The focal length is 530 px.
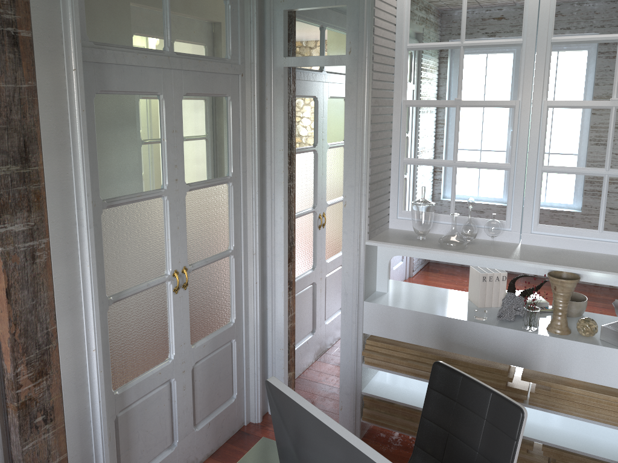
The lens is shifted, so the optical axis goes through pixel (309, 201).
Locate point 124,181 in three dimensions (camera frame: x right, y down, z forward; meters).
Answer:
(-0.78, -0.08, 2.26)

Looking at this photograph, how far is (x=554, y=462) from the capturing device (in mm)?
2621

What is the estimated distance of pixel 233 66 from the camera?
9.23 ft

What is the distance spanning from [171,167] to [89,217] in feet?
1.80

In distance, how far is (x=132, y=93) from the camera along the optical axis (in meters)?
2.25

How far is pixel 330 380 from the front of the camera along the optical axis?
12.4ft

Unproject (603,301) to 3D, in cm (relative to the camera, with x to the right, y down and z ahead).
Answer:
(296, 100, 537)

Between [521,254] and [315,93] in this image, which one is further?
[315,93]

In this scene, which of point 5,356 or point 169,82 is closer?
point 5,356

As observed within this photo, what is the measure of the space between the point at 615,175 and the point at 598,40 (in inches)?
25.6

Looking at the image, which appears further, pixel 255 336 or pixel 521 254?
pixel 255 336

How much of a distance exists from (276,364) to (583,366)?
172 cm

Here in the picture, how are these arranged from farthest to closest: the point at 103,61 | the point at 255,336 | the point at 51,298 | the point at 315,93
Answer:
the point at 315,93, the point at 255,336, the point at 103,61, the point at 51,298

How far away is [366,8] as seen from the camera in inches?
106

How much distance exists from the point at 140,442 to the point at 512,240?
212 centimetres

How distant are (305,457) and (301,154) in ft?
8.21

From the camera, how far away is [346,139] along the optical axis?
2855 millimetres

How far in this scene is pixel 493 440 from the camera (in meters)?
1.89

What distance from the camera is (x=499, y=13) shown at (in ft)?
8.98

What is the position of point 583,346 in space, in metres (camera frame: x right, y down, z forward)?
(1.27, 0.67, 2.47)

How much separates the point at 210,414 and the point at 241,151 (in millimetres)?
1471

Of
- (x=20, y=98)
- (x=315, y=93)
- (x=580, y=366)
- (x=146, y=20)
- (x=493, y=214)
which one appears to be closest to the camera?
(x=20, y=98)

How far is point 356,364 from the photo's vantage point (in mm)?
3027
